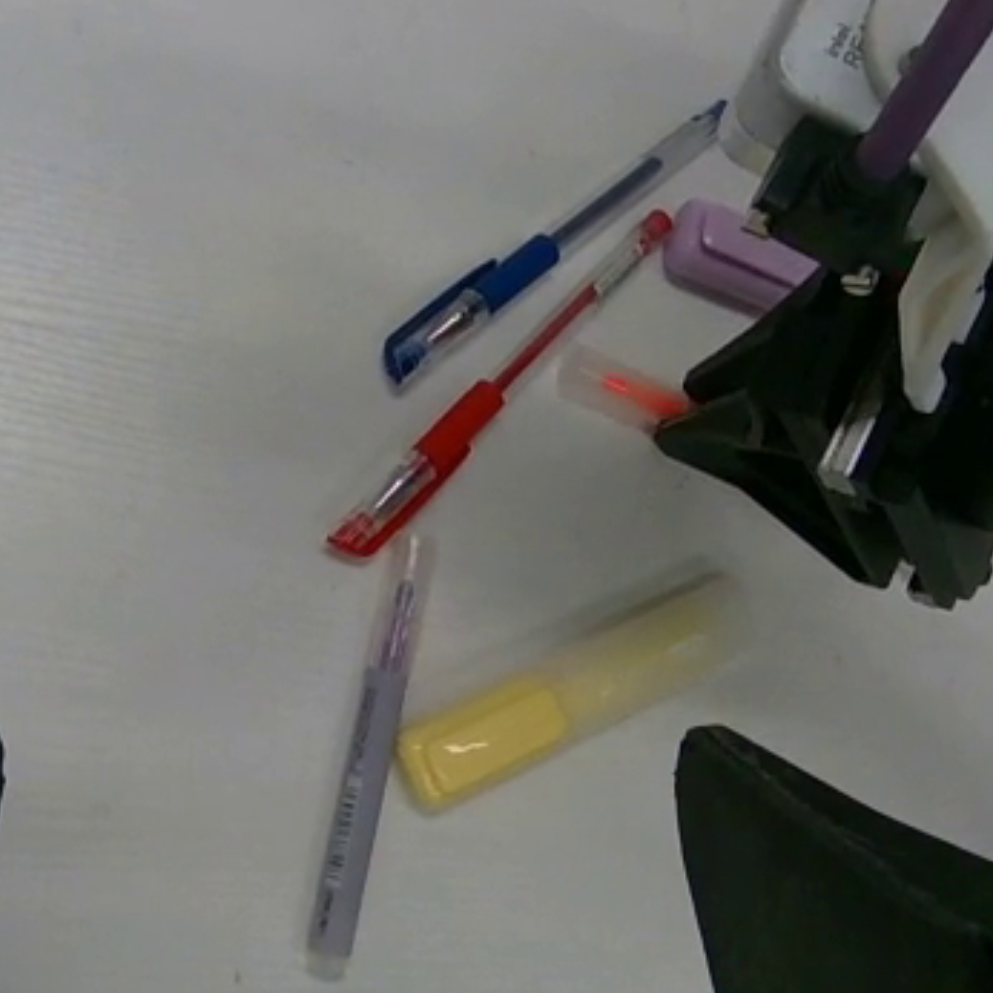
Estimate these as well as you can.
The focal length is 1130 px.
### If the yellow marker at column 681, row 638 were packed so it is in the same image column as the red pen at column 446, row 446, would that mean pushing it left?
yes

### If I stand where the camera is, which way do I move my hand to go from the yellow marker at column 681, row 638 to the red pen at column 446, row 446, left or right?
left

